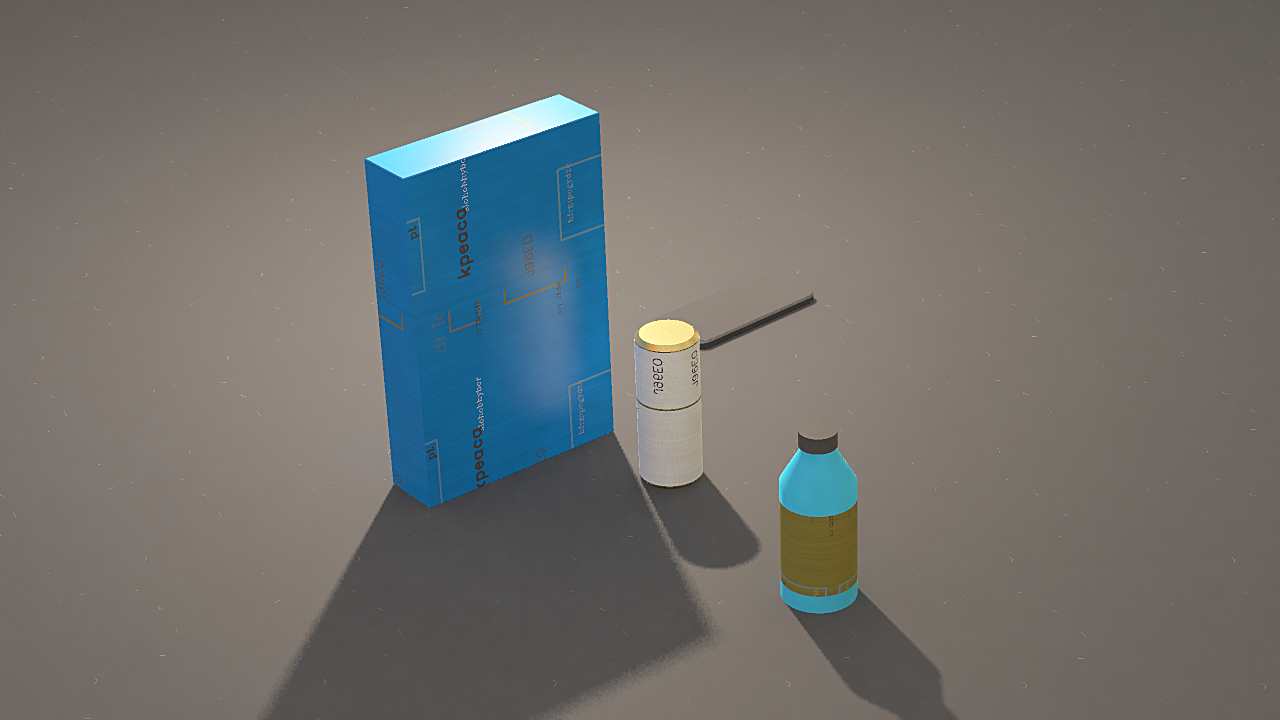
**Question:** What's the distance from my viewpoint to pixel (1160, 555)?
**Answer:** 7.1 feet

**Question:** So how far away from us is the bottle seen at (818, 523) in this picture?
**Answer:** 6.8 feet

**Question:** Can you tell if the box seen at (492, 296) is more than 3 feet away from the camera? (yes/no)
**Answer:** yes

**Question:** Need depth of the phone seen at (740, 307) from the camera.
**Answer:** 8.4 feet

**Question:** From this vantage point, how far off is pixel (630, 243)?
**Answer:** 8.9 feet

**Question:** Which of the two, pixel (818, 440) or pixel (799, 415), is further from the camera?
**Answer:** pixel (799, 415)

